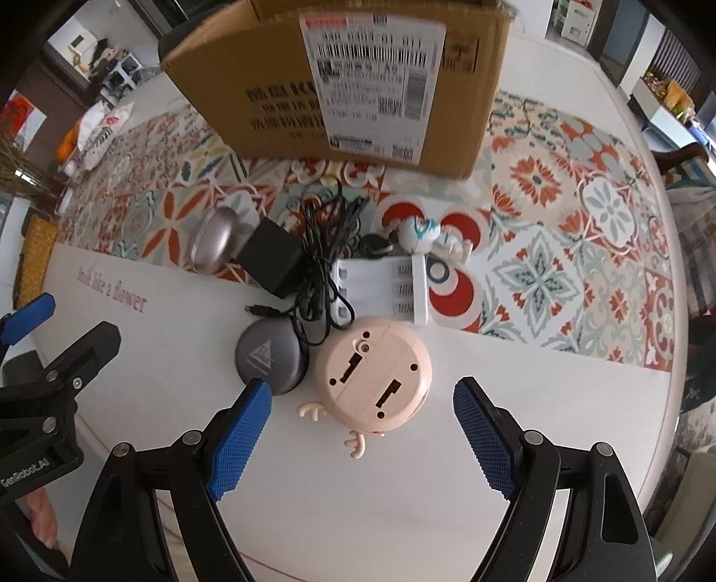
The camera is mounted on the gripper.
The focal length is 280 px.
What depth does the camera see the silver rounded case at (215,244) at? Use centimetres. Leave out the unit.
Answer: 19.8
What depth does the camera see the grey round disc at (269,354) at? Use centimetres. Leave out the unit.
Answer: 17.0
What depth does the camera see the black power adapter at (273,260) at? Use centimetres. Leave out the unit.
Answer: 18.0
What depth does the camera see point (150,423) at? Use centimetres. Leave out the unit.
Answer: 20.6
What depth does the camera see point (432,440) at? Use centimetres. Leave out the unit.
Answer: 17.0
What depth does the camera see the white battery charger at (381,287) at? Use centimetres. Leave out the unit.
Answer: 18.7
